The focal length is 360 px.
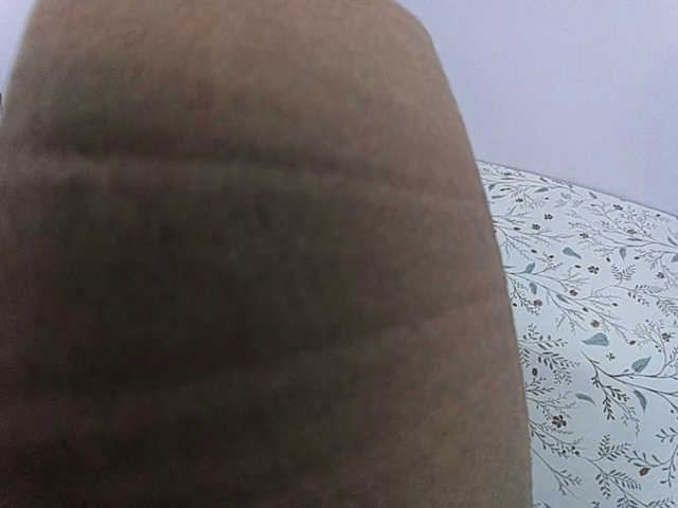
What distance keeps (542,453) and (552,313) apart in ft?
0.580

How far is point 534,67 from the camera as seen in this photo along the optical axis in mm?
531

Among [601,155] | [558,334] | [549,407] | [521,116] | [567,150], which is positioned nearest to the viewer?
[549,407]

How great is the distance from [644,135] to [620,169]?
3.24 inches

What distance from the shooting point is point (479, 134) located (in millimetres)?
712

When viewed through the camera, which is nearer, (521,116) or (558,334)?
(558,334)

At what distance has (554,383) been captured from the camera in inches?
11.98

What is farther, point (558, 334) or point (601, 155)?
point (601, 155)

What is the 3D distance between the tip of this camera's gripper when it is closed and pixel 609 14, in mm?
658

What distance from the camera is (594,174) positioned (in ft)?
1.792

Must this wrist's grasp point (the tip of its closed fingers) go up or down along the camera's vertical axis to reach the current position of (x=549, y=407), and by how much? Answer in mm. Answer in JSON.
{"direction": "down", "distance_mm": 98}

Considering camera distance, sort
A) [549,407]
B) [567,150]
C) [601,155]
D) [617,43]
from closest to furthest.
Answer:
[549,407]
[617,43]
[601,155]
[567,150]

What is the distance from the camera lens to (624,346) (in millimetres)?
304

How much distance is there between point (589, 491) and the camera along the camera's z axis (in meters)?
0.207

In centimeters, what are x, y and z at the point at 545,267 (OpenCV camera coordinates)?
(27.8, 2.1, 43.8)

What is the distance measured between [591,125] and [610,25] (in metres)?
0.183

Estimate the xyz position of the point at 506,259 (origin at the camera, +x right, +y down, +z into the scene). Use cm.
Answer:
(23.3, 1.1, 47.0)

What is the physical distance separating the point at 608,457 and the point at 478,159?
65.7 centimetres

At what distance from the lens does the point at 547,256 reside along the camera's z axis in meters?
0.454

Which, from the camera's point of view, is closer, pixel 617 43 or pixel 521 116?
pixel 617 43

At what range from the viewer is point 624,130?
0.458 metres

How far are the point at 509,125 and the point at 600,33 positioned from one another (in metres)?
0.272

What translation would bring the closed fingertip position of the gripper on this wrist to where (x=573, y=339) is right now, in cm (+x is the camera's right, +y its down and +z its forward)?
(25.9, 4.5, 24.5)

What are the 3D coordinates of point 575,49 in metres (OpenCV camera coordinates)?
(0.395, -0.340, 0.451)

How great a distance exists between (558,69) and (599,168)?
194 millimetres

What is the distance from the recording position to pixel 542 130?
23.21 inches
